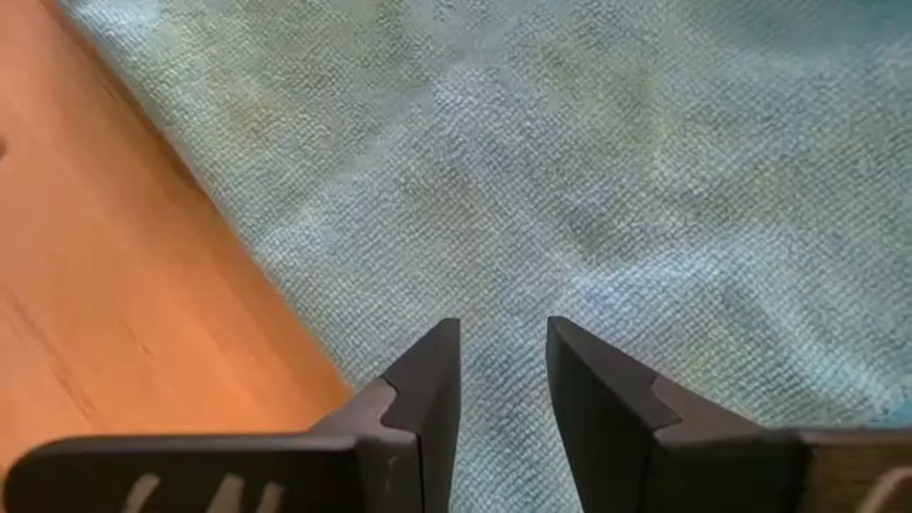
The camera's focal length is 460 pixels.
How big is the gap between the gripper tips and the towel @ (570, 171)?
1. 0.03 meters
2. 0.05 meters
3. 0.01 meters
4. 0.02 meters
2.
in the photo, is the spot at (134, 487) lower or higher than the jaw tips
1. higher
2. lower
2.
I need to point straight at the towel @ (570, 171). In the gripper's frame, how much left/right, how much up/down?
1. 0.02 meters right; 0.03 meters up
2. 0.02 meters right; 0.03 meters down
1.
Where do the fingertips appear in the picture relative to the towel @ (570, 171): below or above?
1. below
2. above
1.
